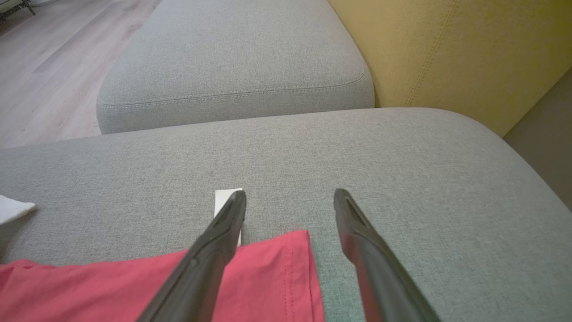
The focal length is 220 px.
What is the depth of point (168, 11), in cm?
57.0
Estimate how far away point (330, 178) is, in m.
0.219
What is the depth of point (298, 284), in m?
0.155
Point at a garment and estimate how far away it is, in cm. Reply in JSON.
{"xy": [100, 291], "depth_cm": 14.6}
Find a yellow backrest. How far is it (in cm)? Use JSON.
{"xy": [467, 57], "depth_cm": 32.2}
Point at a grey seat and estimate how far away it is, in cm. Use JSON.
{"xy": [227, 59], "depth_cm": 41.1}
